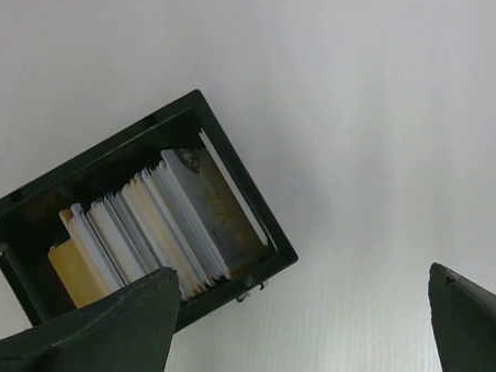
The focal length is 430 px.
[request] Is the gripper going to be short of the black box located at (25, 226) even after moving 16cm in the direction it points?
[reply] No
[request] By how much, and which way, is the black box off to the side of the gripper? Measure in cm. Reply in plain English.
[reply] 17.9cm left.
